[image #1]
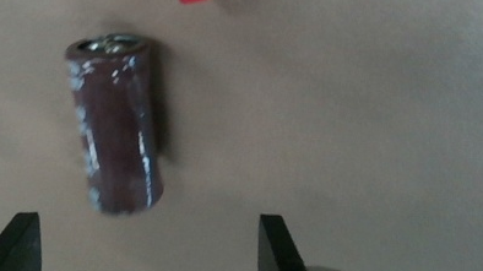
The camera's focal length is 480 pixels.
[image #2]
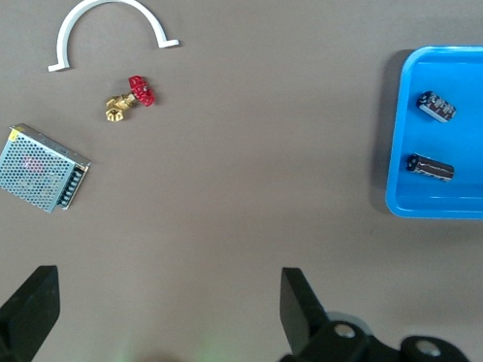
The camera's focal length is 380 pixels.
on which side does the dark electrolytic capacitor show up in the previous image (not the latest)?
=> left
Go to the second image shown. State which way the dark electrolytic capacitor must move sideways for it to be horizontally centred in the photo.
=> left
